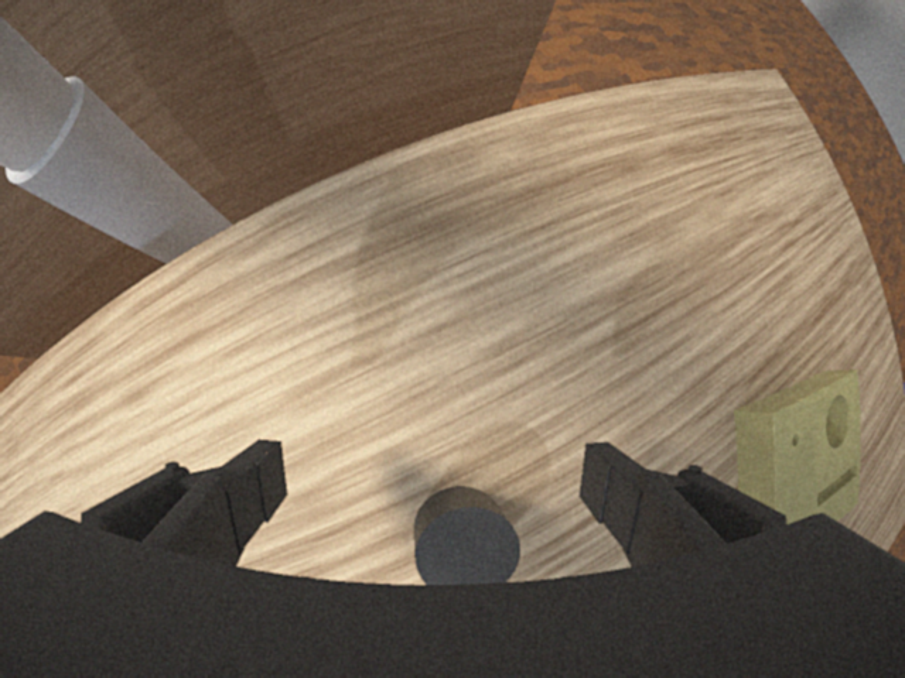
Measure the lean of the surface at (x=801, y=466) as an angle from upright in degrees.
90°
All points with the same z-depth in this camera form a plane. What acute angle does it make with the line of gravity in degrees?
82°
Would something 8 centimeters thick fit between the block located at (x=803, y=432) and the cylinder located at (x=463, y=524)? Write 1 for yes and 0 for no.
1
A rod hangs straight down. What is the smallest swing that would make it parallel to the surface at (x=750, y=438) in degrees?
0°
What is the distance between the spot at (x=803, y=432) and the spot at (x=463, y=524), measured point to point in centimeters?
21 centimeters
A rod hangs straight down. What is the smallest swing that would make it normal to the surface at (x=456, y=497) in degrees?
90°
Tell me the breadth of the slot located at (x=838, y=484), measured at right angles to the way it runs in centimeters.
1 centimeter
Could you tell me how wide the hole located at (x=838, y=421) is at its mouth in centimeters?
4 centimeters
